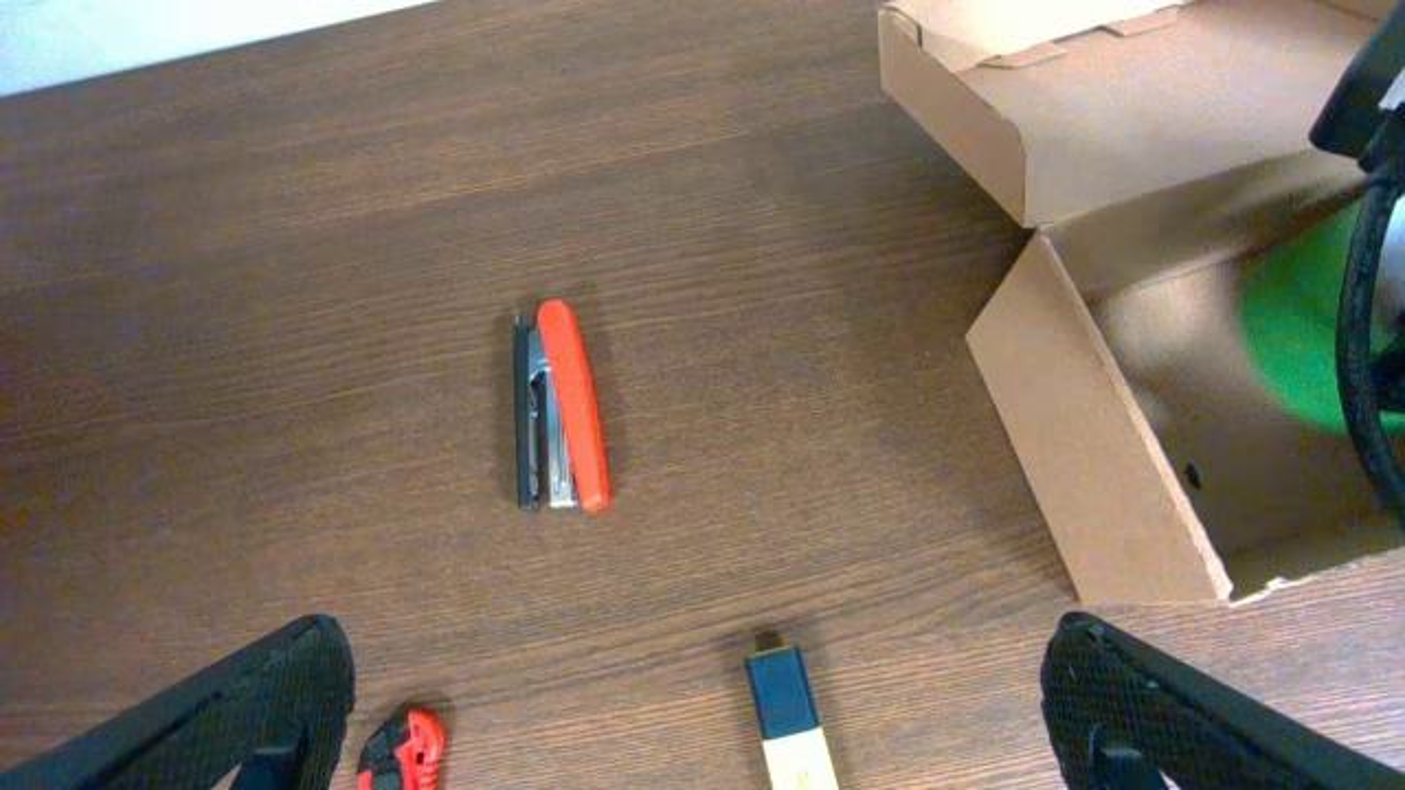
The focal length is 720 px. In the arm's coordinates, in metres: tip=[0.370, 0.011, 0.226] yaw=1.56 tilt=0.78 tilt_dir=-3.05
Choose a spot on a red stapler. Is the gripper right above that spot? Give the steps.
Red stapler: at (563, 407)
Where the gripper would land: (752, 636)
Error right in the picture ≈ -0.088 m
Error up in the picture ≈ 0.103 m
Picture right, in the arm's axes = (cos(yaw), sin(yaw)) = (cos(1.56), sin(1.56)) = (0.011, 1.000)
Picture up, in the arm's axes = (-sin(yaw), cos(yaw)) = (-1.000, 0.011)
Move = error right × picture right + error up × picture up = -0.088 × (0.011, 1.000) + 0.103 × (-1.000, 0.011) = (-0.104, -0.087) m
Goal = tip + move = (0.370, 0.011) + (-0.104, -0.087) = (0.266, -0.076) m
Distance to move = √((-0.104)² + (-0.087)²) = 0.136 m
Lined up (within 0.02 m)? 0.136 ≥ 0.02, so no
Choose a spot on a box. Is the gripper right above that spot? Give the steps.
Box: at (793, 712)
Where the gripper would land: (752, 636)
Error right in the picture ≈ 0.017 m
Error up in the picture ≈ -0.029 m
Picture right, in the arm's axes = (cos(yaw), sin(yaw)) = (cos(1.56), sin(1.56)) = (0.011, 1.000)
Picture up, in the arm's axes = (-sin(yaw), cos(yaw)) = (-1.000, 0.011)
Move = error right × picture right + error up × picture up = 0.017 × (0.011, 1.000) + (-0.029) × (-1.000, 0.011) = (0.029, 0.017) m
Goal = tip + move = (0.370, 0.011) + (0.029, 0.017) = (0.399, 0.028) m
Distance to move = √(0.029² + 0.017²) = 0.034 m
Lined up (within 0.02 m)? 0.034 ≥ 0.02, so no
